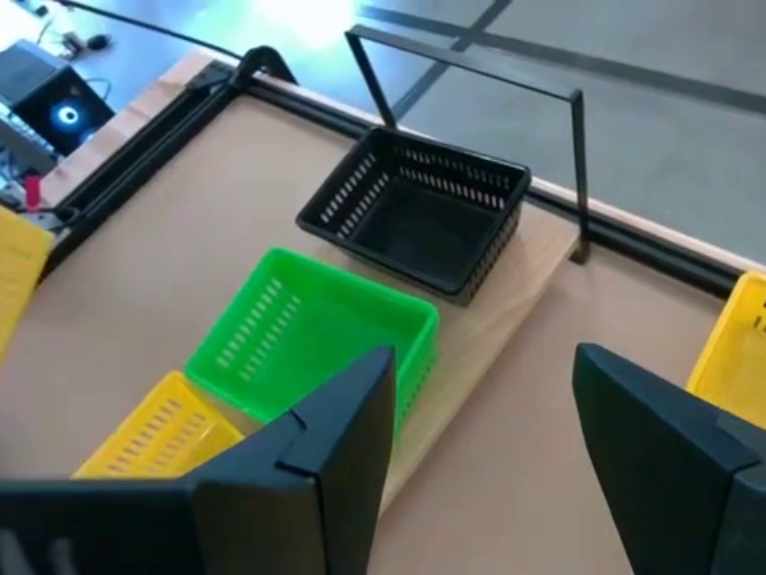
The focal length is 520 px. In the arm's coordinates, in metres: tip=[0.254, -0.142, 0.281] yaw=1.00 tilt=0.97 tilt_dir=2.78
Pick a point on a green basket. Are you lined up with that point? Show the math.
Green basket: at (308, 317)
Spot straight below the gripper: (591, 547)
Error right in the picture ≈ -0.199 m
Error up in the picture ≈ 0.168 m
Picture right, in the arm's axes = (cos(yaw), sin(yaw)) = (cos(1.00), sin(1.00)) = (0.540, 0.841)
Picture up, in the arm's axes = (-sin(yaw), cos(yaw)) = (-0.841, 0.540)
Move = error right * picture right + error up * picture up = -0.199 * (0.540, 0.841) + 0.168 * (-0.841, 0.540) = (-0.249, -0.077) m
New position = tip + move = (0.254, -0.142) + (-0.249, -0.077) = (0.005, -0.219) m
Length of the move = sqrt((-0.249)^2 + (-0.077)^2) = 0.261 m
Lined up (within 0.02 m)? 0.261 >= 0.02, so no
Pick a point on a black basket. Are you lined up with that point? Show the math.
Black basket: at (414, 205)
Spot straight below the gripper: (591, 547)
Error right in the picture ≈ -0.120 m
Error up in the picture ≈ 0.284 m
Picture right, in the arm's axes = (cos(yaw), sin(yaw)) = (cos(1.00), sin(1.00)) = (0.540, 0.841)
Picture up, in the arm's axes = (-sin(yaw), cos(yaw)) = (-0.841, 0.540)
Move = error right * picture right + error up * picture up = -0.120 * (0.540, 0.841) + 0.284 * (-0.841, 0.540) = (-0.304, 0.052) m
New position = tip + move = (0.254, -0.142) + (-0.304, 0.052) = (-0.050, -0.090) m
Length of the move = sqrt((-0.304)^2 + 0.052^2) = 0.308 m
Lined up (within 0.02 m)? 0.308 >= 0.02, so no
